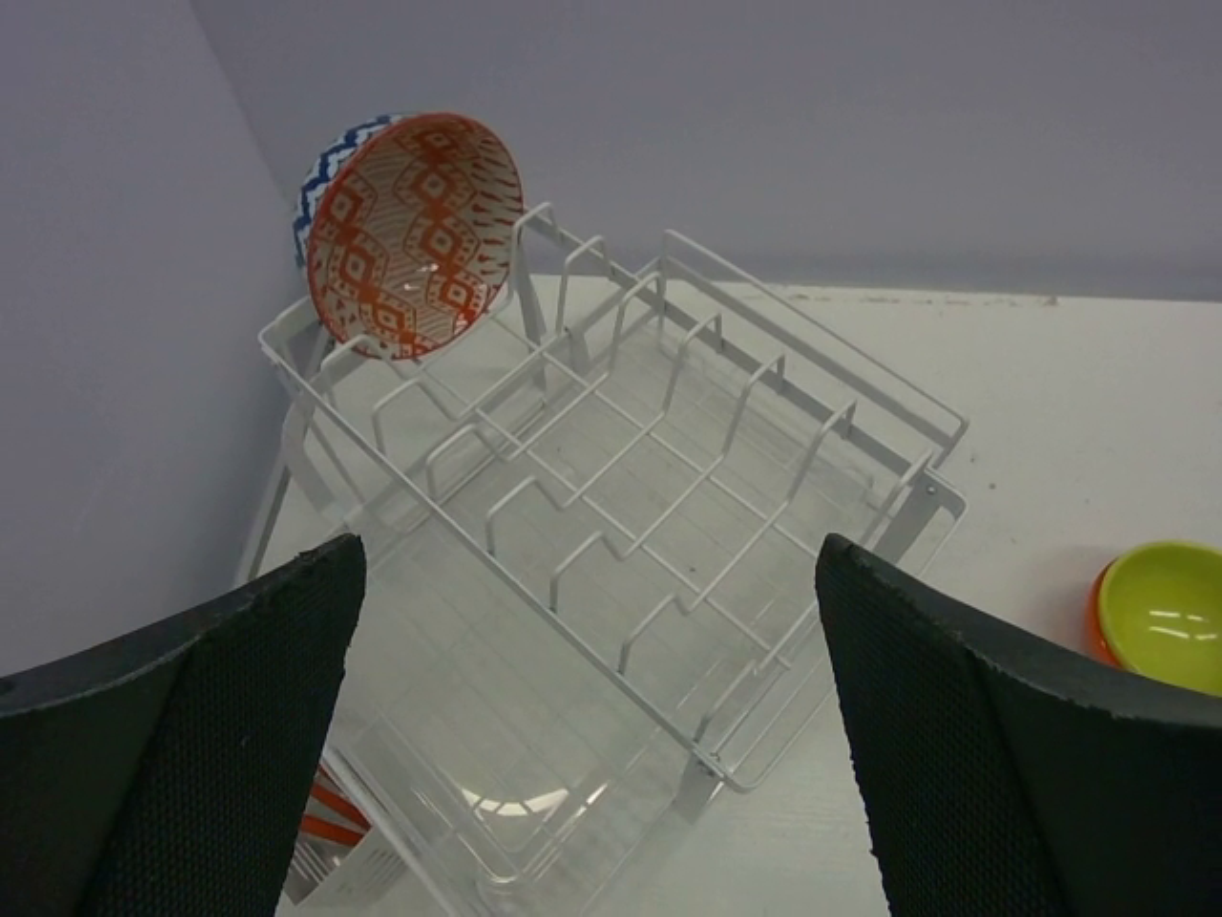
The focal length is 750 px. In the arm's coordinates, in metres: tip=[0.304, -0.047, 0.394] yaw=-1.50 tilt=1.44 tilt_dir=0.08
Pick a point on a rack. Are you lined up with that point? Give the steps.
Rack: pixel (596, 491)
Going straight down, the gripper lands at: (629, 844)
Gap right in the image ≈ -0.022 m
Gap up in the image ≈ 0.251 m
Image right, in the arm's axes = (cos(yaw), sin(yaw)) = (cos(-1.50), sin(-1.50)) = (0.071, -0.997)
Image up, in the arm's axes = (-sin(yaw), cos(yaw)) = (0.997, 0.071)
Move = gap right · image right + gap up · image up = -0.022 · (0.071, -0.997) + 0.251 · (0.997, 0.071) = (0.249, 0.040) m
Target = tip + move = (0.304, -0.047) + (0.249, 0.040) = (0.553, -0.007) m
Distance to move = √(0.249² + 0.040²) = 0.252 m
Lined up (within 0.02 m)? 0.252 ≥ 0.02, so no
